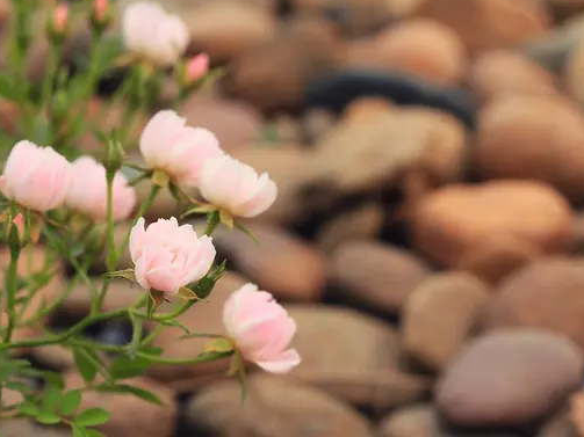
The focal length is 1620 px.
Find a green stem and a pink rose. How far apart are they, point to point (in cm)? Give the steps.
Green stem: pixel (69, 332), depth ≈ 59.2 cm
Pink rose: pixel (260, 329), depth ≈ 57.2 cm
Difference across the image ≈ 7.1 cm
Depth difference = 59.2 − 57.2 = 2.0 cm
Straight-line distance = √(difference across the image² + depth difference²) = √(7.1² + 2.0²) = 7.4 cm
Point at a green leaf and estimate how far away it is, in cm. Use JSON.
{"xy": [129, 391], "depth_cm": 62.7}
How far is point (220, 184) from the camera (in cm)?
57.8
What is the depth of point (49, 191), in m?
0.572
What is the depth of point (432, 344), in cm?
93.5
